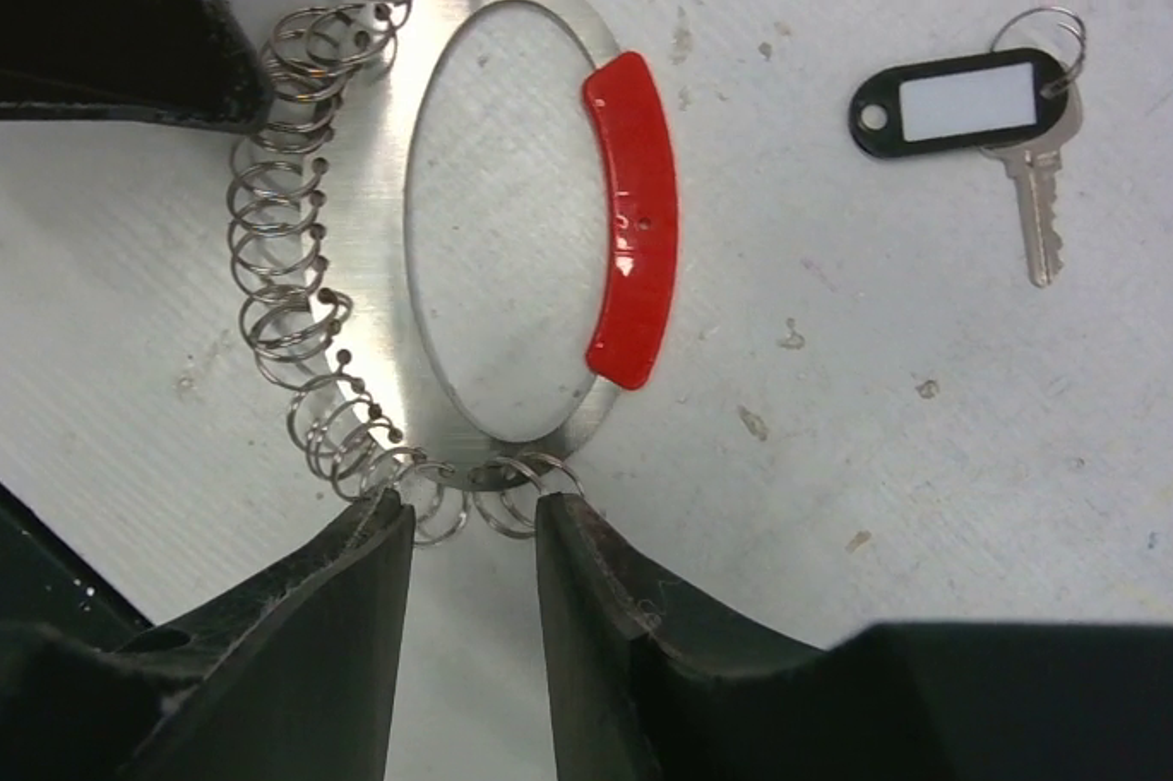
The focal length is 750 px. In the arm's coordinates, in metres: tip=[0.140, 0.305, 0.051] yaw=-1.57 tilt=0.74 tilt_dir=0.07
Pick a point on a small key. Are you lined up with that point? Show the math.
Small key: at (1031, 160)
Spot straight below the gripper: (483, 453)
Error right in the picture: about 0.134 m
Error up in the picture: about 0.074 m
Picture right, in the arm's axes = (cos(yaw), sin(yaw)) = (cos(-1.57), sin(-1.57)) = (0.001, -1.000)
Picture up, in the arm's axes = (-sin(yaw), cos(yaw)) = (1.000, 0.001)
Move = error right * picture right + error up * picture up = 0.134 * (0.001, -1.000) + 0.074 * (1.000, 0.001) = (0.074, -0.134) m
Target = tip + move = (0.140, 0.305) + (0.074, -0.134) = (0.214, 0.171) m
Length of the move = sqrt(0.074^2 + (-0.134)^2) = 0.153 m
Lined up (within 0.02 m)? 0.153 >= 0.02, so no
